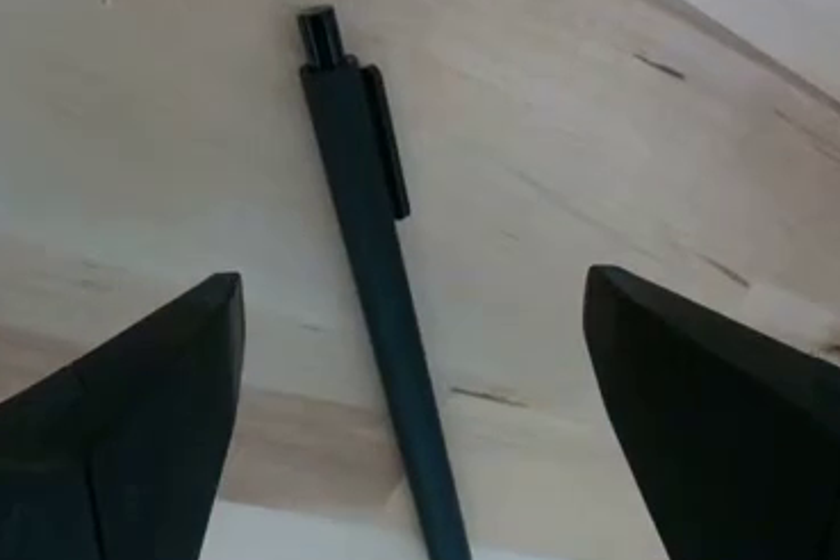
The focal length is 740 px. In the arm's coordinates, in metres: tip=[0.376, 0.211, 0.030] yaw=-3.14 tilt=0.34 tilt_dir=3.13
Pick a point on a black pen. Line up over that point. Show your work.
Black pen: pixel (344, 89)
Going straight down, the gripper lands at: (351, 230)
Gap right in the picture: about -0.002 m
Gap up in the picture: about 0.026 m
Picture right, in the arm's axes = (cos(yaw), sin(yaw)) = (cos(-3.14), sin(-3.14)) = (-1.000, -0.002)
Picture up, in the arm's axes = (-sin(yaw), cos(yaw)) = (0.002, -1.000)
Move = gap right * picture right + gap up * picture up = -0.002 * (-1.000, -0.002) + 0.026 * (0.002, -1.000) = (0.002, -0.026) m
Target = tip + move = (0.376, 0.211) + (0.002, -0.026) = (0.378, 0.185) m
Distance to move = sqrt(0.002^2 + (-0.026)^2) = 0.026 m
Already lined up (within 0.02 m)? 0.026 >= 0.02, so no
